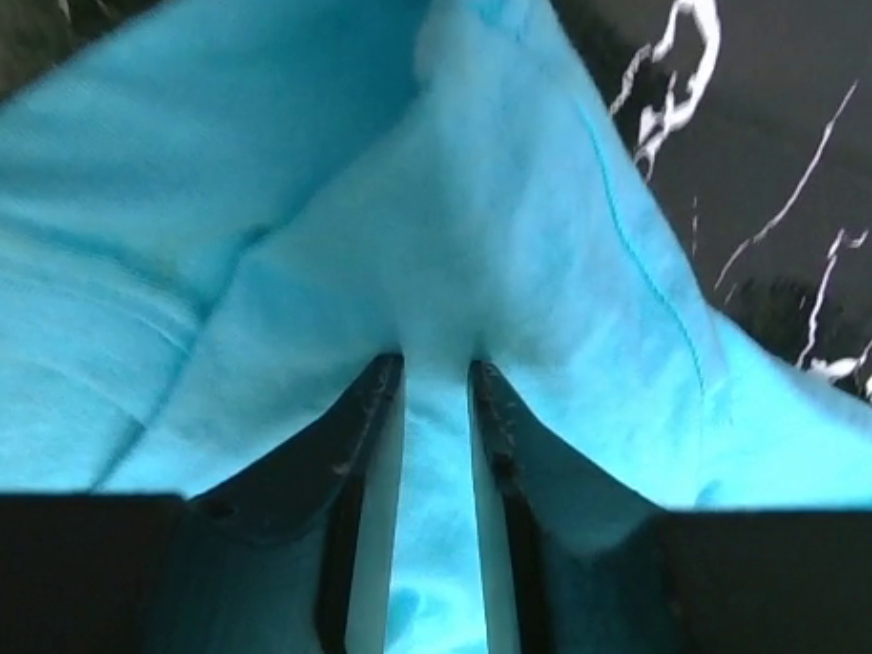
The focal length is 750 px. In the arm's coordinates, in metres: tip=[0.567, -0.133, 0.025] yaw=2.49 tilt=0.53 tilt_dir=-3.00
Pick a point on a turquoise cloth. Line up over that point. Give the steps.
Turquoise cloth: at (346, 155)
Where the gripper would land: (434, 372)
Error right in the image ≈ -0.014 m
Error up in the image ≈ 0.045 m
Image right, in the arm's axes = (cos(yaw), sin(yaw)) = (cos(2.49), sin(2.49)) = (-0.795, 0.606)
Image up, in the arm's axes = (-sin(yaw), cos(yaw)) = (-0.606, -0.795)
Move = error right × image right + error up × image up = -0.014 × (-0.795, 0.606) + 0.045 × (-0.606, -0.795) = (-0.016, -0.044) m
Goal = tip + move = (0.567, -0.133) + (-0.016, -0.044) = (0.551, -0.177) m
Length of the move = √((-0.016)² + (-0.044)²) = 0.047 m
Lined up already (within 0.02 m)? 0.047 ≥ 0.02, so no
